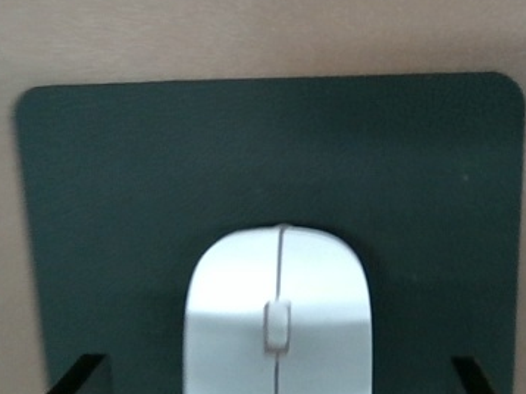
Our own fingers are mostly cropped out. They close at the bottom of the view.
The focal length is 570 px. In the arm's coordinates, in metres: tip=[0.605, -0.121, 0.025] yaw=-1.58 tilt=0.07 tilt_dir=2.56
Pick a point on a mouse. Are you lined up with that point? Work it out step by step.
Mouse: at (278, 369)
Where the gripper would land: (280, 379)
Error right in the picture ≈ -0.001 m
Error up in the picture ≈ 0.003 m
Picture right, in the arm's axes = (cos(yaw), sin(yaw)) = (cos(-1.58), sin(-1.58)) = (-0.009, -1.000)
Picture up, in the arm's axes = (-sin(yaw), cos(yaw)) = (1.000, -0.009)
Move = error right · picture right + error up · picture up = -0.001 · (-0.009, -1.000) + 0.003 · (1.000, -0.009) = (0.003, 0.001) m
Target = tip + move = (0.605, -0.121) + (0.003, 0.001) = (0.608, -0.120) m
Length of the move = √(0.003² + 0.001²) = 0.003 m
Lined up (within 0.02 m)? 0.003 < 0.02, so yes
